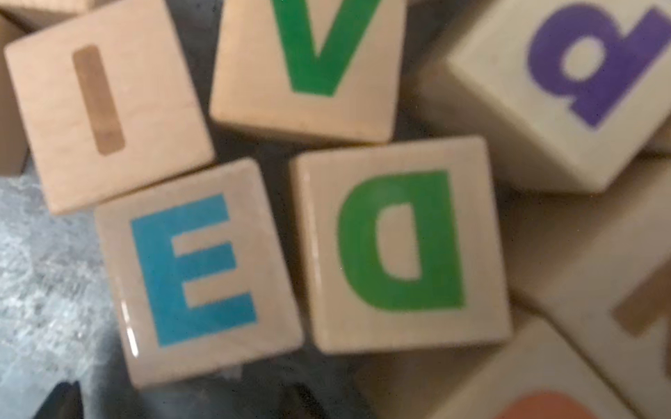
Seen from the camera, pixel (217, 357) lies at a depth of 7.7 cm.
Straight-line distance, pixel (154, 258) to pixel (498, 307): 5.4 cm.
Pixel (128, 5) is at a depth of 7.0 cm.
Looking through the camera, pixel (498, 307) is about 8.5 cm away.
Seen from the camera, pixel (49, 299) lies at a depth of 9.8 cm.
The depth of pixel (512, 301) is 9.3 cm.
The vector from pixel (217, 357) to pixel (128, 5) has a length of 5.7 cm.
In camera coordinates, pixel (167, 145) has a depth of 7.3 cm.
